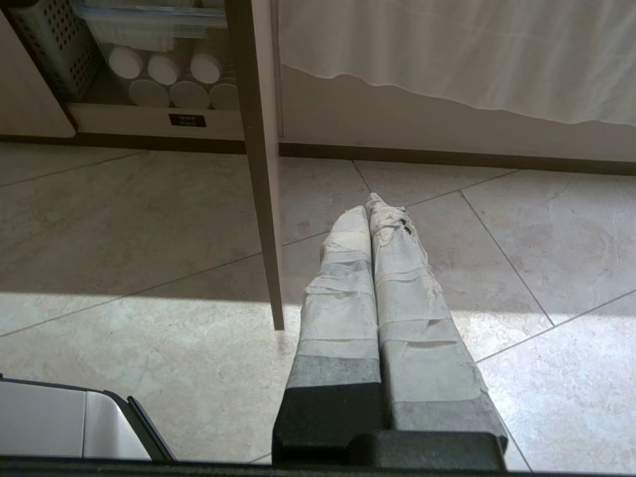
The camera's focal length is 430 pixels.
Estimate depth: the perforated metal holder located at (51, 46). around 80.5 cm
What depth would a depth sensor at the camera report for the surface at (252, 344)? around 73.5 cm
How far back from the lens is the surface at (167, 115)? around 87.9 cm
